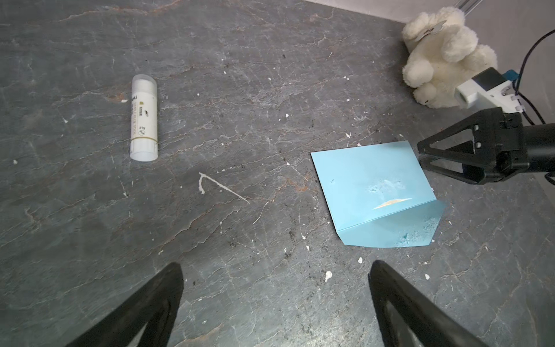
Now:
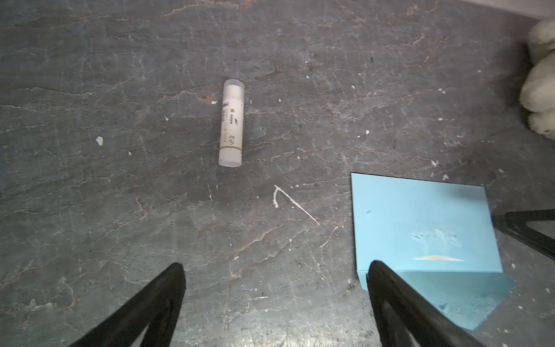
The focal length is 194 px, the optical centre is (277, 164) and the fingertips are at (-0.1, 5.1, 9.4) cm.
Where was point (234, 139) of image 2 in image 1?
[145, 130]
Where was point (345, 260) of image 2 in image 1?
[279, 231]
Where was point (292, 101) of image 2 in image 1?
[211, 94]
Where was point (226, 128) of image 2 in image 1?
[135, 120]
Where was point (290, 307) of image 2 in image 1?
[227, 290]
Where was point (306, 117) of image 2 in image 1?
[227, 107]
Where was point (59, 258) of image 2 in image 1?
out of view
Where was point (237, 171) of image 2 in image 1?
[155, 165]
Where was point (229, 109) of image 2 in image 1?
[138, 102]
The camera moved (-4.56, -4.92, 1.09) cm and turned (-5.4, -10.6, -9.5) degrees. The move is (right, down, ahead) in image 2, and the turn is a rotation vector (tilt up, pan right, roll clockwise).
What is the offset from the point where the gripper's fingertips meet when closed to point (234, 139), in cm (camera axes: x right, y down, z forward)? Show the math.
In image 1: (145, 130)
Lens distortion: small
Without the rotation = (145, 130) rotated by (5.4, 10.6, 9.5) degrees = (198, 98)
Shift in y = 98 - 139 = -41 px
Pixels from centre = 98 - 164 = -66 px
Depth = (focal length * move down - pixels from centre * move ahead) / shift = (194 * (-4.92) - (-66) * 1.09) / (-41) = (-954.48 - (-71.94)) / (-41) = -882.54 / (-41) = 21.5 cm
Right of the camera ~ -4.8 cm
Down from the camera ~ -2.5 cm
Offset = (right, down, depth) - fingertips = (-4.8, -2.5, 21.5) - (-0.1, 5.1, 9.4) = (-4.7, -7.6, 12.1) cm
Is that point where the fingertips would close? no
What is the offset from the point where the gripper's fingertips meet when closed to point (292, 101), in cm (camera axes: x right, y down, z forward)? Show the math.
In image 1: (211, 94)
Lens distortion: small
Without the rotation = (211, 94) rotated by (5.4, 10.6, 9.5) degrees = (261, 69)
Shift in y = 69 - 101 = -32 px
Pixels from centre = 69 - 164 = -95 px
Depth = (focal length * move down - pixels from centre * move ahead) / shift = (194 * (-4.92) - (-95) * 1.09) / (-32) = (-954.48 - (-103.55)) / (-32) = -850.93 / (-32) = 26.6 cm
Right of the camera ~ 2.0 cm
Down from the camera ~ -8.0 cm
Offset = (right, down, depth) - fingertips = (2.0, -8.0, 26.6) - (-0.1, 5.1, 9.4) = (2.1, -13.1, 17.2) cm
Is that point where the fingertips would close? no
